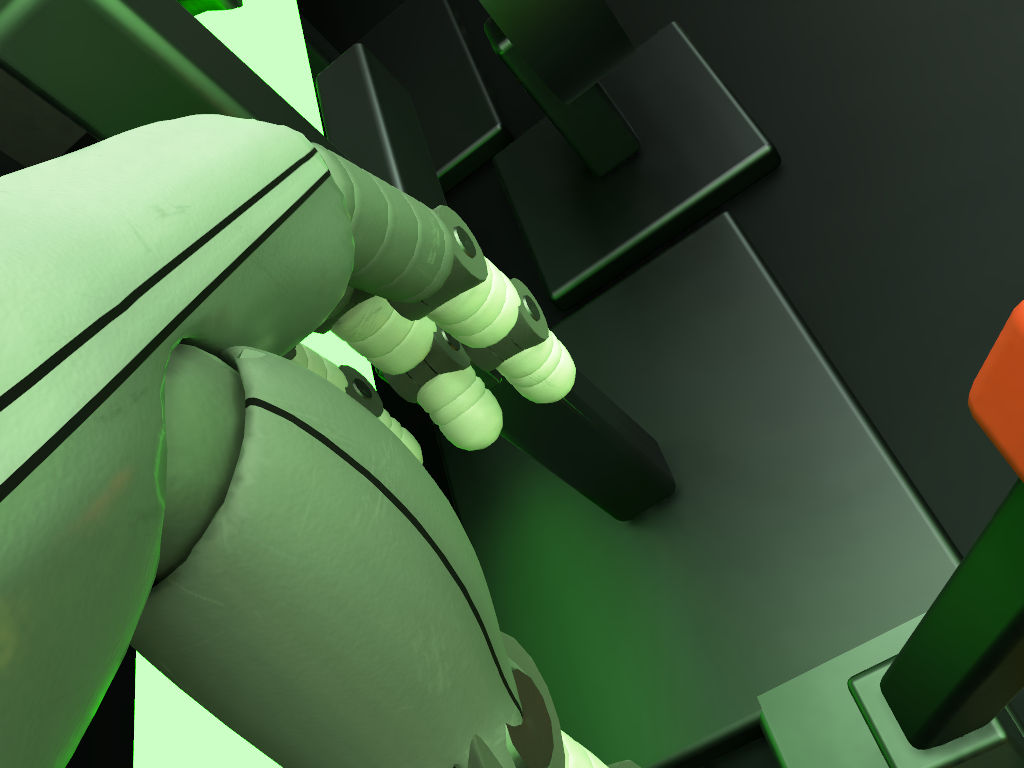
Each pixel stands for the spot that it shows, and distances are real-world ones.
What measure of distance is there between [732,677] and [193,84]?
31.2cm

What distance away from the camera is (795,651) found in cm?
38.6

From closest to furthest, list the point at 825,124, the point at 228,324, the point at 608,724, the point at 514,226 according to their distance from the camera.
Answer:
the point at 228,324
the point at 608,724
the point at 825,124
the point at 514,226

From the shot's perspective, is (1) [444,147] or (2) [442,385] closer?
(2) [442,385]

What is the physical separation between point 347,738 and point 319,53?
714mm

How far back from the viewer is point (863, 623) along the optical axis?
37.6cm

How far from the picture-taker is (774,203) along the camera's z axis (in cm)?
53.0

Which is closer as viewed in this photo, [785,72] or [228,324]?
[228,324]

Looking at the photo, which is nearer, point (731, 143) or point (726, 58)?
point (731, 143)

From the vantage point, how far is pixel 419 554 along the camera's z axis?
84 mm

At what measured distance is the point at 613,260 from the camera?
559 millimetres

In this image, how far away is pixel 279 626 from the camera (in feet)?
0.251

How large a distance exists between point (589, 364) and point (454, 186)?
250mm

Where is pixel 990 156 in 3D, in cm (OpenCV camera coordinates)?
(24.2, -11.5, 46.6)

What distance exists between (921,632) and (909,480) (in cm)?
14.8

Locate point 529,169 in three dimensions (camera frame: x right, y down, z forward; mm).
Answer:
(12, -149, 640)

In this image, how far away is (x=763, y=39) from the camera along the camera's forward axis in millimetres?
598

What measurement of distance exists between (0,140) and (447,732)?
2.767 m

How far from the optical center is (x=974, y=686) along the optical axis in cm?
24.4

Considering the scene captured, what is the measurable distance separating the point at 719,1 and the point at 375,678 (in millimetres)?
648

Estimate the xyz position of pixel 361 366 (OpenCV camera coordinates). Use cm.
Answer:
(-6.4, -0.7, 39.5)

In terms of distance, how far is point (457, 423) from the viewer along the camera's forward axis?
199mm

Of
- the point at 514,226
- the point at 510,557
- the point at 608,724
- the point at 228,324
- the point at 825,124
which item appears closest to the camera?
the point at 228,324
